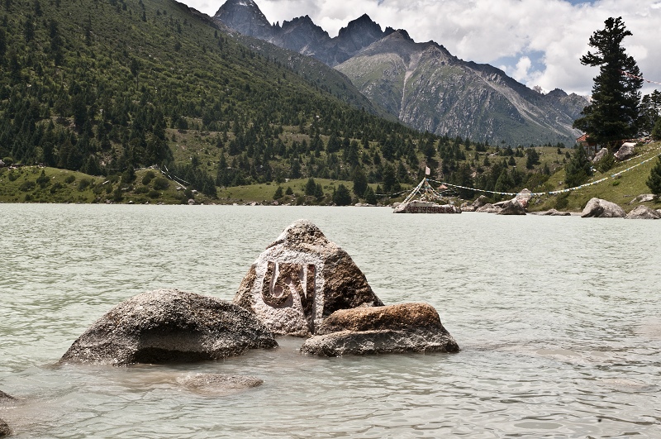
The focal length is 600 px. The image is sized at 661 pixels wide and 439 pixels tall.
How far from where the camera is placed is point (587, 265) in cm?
3791

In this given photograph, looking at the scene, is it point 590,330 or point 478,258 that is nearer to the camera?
point 590,330

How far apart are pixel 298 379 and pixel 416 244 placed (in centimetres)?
4435

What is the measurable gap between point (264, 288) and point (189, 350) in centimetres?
438

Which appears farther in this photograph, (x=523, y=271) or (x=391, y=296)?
(x=523, y=271)

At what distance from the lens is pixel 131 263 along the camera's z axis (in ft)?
118

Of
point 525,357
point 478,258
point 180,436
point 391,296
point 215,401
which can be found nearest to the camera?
point 180,436

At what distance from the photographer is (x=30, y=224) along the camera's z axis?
79812 millimetres

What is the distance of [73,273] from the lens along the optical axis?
30.8 metres

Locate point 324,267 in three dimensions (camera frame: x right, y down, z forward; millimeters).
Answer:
(-188, 1452, 18234)

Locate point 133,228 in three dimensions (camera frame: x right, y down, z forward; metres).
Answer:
(-24.53, 1.13, 74.94)

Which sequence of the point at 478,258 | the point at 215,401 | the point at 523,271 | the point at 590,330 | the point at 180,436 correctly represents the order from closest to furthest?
the point at 180,436
the point at 215,401
the point at 590,330
the point at 523,271
the point at 478,258

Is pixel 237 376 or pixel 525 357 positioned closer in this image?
pixel 237 376

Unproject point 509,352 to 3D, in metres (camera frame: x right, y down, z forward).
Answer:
(4.58, 3.40, 15.40)

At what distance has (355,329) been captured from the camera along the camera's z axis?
15445 mm

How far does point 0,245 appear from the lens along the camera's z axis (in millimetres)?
46406

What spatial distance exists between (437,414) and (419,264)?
2843cm

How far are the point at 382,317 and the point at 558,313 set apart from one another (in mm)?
9129

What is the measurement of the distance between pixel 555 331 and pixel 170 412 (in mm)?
12440

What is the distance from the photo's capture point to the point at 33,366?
44.7 ft

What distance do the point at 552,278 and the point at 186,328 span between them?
76.2 feet

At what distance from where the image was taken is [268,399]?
11.1 metres

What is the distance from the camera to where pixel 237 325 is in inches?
611
